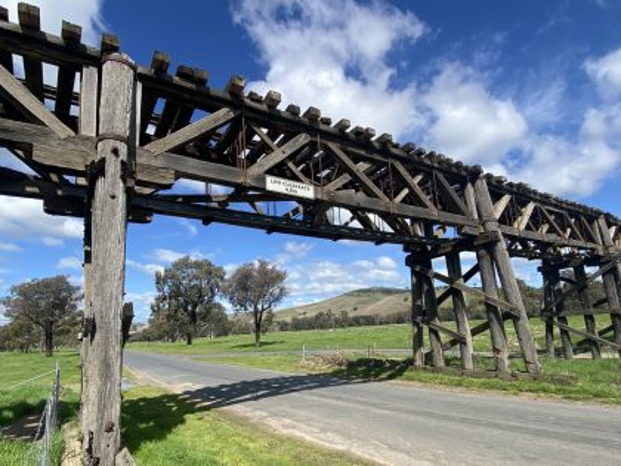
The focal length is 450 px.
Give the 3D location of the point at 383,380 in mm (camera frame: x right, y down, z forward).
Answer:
(2362, 4785, 14714)

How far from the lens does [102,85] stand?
22.9 feet

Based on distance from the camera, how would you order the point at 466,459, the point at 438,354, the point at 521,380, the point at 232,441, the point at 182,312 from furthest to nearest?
the point at 182,312 > the point at 438,354 > the point at 521,380 > the point at 232,441 > the point at 466,459

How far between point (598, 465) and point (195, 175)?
288 inches

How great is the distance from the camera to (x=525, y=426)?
792cm

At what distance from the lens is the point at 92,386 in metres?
5.85

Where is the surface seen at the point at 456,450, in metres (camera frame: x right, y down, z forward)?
(2.11, 3.15, 6.59)

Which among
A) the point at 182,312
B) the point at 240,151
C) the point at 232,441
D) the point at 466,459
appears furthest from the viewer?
the point at 182,312

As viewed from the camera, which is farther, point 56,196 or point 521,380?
point 521,380

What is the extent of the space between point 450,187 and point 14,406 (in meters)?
13.4

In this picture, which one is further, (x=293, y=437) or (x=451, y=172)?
(x=451, y=172)

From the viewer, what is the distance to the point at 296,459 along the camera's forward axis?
21.2 ft

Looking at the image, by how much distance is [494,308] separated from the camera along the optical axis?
1369 centimetres

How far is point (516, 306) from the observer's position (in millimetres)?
13318

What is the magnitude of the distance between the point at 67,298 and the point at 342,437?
57426mm

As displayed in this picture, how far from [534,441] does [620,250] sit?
56.0ft

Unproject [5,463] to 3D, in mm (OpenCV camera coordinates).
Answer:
(-3787, 2857, 5567)

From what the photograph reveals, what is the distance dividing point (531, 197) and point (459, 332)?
239 inches

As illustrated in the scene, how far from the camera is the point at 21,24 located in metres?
6.53

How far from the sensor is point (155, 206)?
905 centimetres

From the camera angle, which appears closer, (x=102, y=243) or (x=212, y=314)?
(x=102, y=243)

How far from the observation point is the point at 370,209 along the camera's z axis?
425 inches

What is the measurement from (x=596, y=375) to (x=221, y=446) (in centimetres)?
1148
